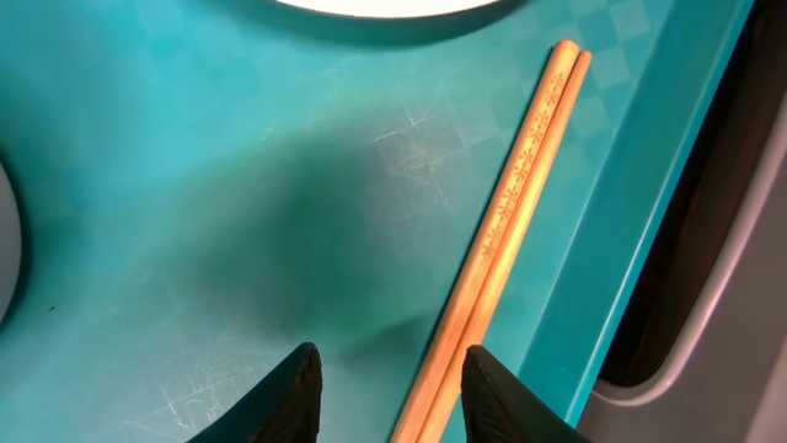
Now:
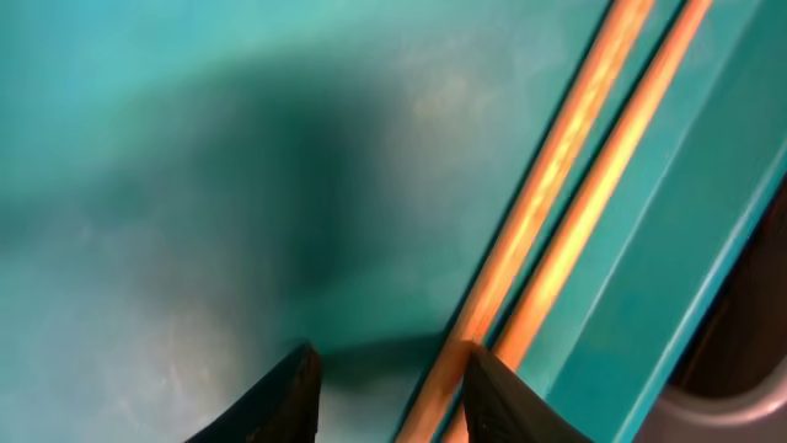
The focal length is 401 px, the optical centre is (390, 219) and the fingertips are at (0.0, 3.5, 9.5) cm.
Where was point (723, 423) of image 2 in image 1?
[637, 403]
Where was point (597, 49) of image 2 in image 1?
[524, 128]
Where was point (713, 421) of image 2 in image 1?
[630, 403]
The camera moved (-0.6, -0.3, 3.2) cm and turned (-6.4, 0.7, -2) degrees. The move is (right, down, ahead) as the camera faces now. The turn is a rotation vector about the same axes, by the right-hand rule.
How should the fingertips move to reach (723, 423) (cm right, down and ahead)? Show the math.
Same point in image 1: (637, 403)
Lens distortion: small
Corrected for the turn = (637, 403) rotated by (6.4, -0.7, 2) degrees = (614, 358)
Disparity in x = 614 - 723 = -109 px
Pixels from centre = 614 - 390 = 224 px
Depth = (focal length · move right - pixels from centre · move ahead) / disparity = (401 · (-0.6) - 224 · 3.2) / (-109) = (-240.6 - 716.8) / (-109) = -957.4 / (-109) = 8.8 cm
Right of the camera = (x - centre x) · depth / focal length = (723 - 390) · 8.8 / 401 = 7.3 cm
Down from the camera = (y - centre y) · depth / focal length = (423 - 219) · 8.8 / 401 = 4.5 cm
From the fingertips = (right, down, depth) - fingertips = (7.3, 4.5, 8.8) - (0.0, 3.5, 9.5) = (7.3, 1.0, -0.7) cm
Between the fingers? no
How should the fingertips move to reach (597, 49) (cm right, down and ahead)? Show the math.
Same point in image 1: (524, 128)
Lens distortion: small
Corrected for the turn = (524, 128) rotated by (6.4, -0.7, 2) degrees = (527, 85)
Disparity in x = 527 - 597 = -70 px
Pixels from centre = 527 - 390 = 137 px
Depth = (focal length · move right - pixels from centre · move ahead) / disparity = (401 · (-0.6) - 137 · 3.2) / (-70) = (-240.6 - 438.4) / (-70) = -679 / (-70) = 9.7 cm
Right of the camera = (x - centre x) · depth / focal length = (597 - 390) · 9.7 / 401 = 5.0 cm
Down from the camera = (y - centre y) · depth / focal length = (49 - 219) · 9.7 / 401 = -4.1 cm
From the fingertips = (right, down, depth) - fingertips = (5.0, -4.1, 9.7) - (0.0, 3.5, 9.5) = (5.0, -7.6, 0.2) cm
Between the fingers? no
